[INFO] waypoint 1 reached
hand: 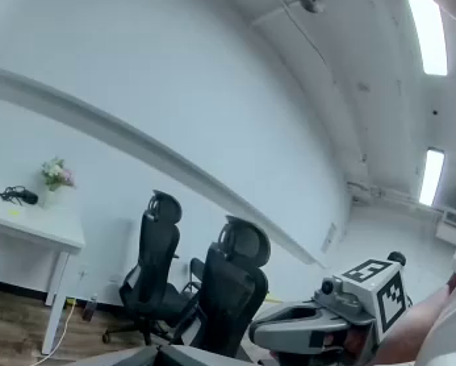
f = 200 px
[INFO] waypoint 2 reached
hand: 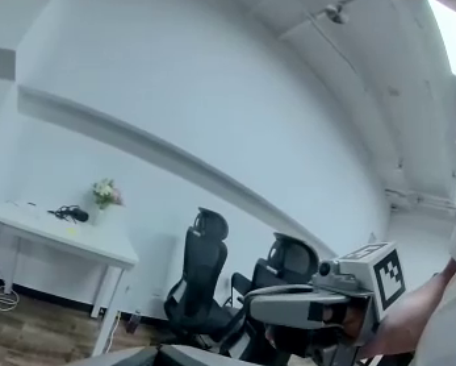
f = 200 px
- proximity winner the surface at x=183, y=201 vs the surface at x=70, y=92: The surface at x=70, y=92.
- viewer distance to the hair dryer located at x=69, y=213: 1.02 m.
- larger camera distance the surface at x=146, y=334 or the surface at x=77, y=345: The surface at x=146, y=334.
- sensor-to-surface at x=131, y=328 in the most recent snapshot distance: 1.18 m.
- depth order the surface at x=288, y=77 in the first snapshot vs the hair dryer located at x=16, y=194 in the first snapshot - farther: The surface at x=288, y=77 in the first snapshot.
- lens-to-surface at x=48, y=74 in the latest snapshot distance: 0.97 m.
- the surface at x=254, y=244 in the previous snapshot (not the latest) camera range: 0.81 m.
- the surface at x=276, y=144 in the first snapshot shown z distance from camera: 2.38 m.
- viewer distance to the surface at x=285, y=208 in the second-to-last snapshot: 2.60 m.
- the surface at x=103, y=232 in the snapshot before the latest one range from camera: 1.28 m.
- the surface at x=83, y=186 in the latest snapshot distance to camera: 1.19 m.
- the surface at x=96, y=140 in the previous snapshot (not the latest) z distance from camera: 1.26 m.
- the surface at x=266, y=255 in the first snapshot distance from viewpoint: 0.76 m.
